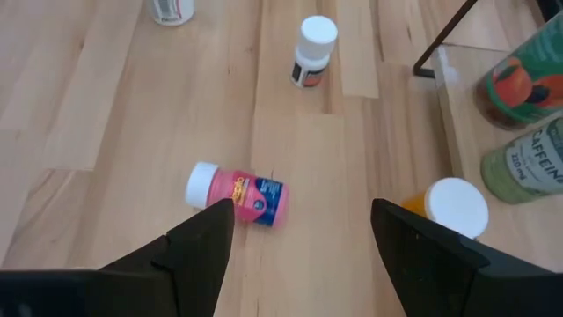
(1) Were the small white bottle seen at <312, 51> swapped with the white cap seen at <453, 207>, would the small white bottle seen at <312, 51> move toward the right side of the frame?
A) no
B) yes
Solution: B
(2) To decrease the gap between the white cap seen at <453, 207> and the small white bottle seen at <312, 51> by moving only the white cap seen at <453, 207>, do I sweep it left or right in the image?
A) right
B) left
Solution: B
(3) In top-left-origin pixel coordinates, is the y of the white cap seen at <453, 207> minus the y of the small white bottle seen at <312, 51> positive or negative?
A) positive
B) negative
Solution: A
